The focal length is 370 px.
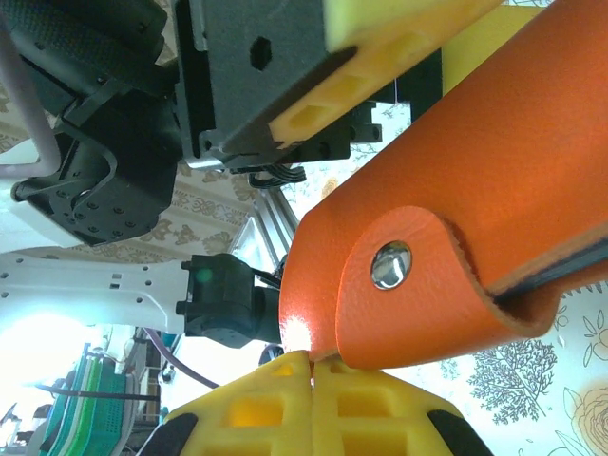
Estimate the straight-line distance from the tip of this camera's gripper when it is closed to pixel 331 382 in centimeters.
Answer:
2.2

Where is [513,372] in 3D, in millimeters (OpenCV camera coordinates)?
(133, 93, 236)

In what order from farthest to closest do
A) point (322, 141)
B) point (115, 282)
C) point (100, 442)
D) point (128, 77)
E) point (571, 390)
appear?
point (100, 442) → point (115, 282) → point (571, 390) → point (128, 77) → point (322, 141)

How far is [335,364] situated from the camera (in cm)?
8.1

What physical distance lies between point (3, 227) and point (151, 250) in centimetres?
48.7

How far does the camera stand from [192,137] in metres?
0.10

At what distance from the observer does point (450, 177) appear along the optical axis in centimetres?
6.4

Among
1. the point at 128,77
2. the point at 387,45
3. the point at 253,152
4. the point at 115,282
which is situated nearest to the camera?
the point at 387,45

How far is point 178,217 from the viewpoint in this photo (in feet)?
2.24

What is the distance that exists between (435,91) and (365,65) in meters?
0.12

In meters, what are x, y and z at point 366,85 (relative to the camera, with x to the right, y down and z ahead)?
(0.012, -0.028, 0.072)

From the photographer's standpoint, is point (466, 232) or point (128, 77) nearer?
point (466, 232)

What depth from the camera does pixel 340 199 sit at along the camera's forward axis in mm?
88

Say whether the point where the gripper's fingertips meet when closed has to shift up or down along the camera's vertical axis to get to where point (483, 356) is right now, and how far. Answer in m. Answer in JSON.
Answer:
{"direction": "down", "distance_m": 0.054}

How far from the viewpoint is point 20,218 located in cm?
21.7

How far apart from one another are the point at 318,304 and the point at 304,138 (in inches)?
1.55

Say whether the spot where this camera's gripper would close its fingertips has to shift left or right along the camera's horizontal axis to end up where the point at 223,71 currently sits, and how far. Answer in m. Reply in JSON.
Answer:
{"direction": "left", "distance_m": 0.018}

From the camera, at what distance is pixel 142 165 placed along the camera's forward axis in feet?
0.66

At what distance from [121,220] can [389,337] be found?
19.5 cm

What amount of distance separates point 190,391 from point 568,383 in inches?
27.97

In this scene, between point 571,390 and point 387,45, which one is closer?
point 387,45

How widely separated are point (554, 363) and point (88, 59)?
0.29 metres

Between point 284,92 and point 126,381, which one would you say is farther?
point 126,381

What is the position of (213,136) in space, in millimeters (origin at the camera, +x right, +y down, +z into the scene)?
(-22, -22, 88)

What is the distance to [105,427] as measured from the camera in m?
1.37

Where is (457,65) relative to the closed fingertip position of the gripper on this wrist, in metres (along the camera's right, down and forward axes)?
(0.062, -0.104, 0.062)

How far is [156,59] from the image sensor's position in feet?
0.53
